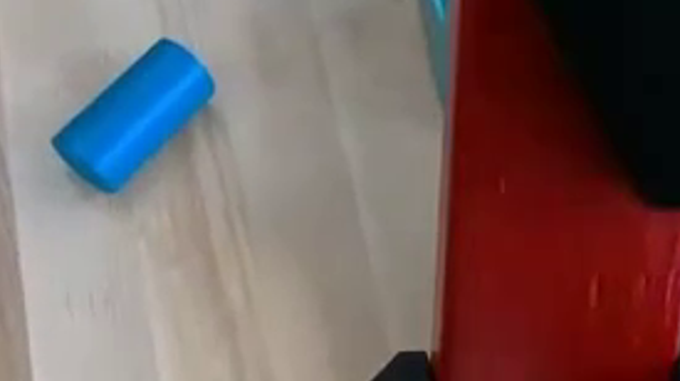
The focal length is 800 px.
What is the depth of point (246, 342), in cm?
32.1
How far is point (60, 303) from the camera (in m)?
0.307
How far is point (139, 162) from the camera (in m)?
0.318
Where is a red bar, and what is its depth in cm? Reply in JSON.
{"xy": [562, 258], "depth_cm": 8.9}
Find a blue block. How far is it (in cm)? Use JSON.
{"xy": [152, 102], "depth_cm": 31.6}
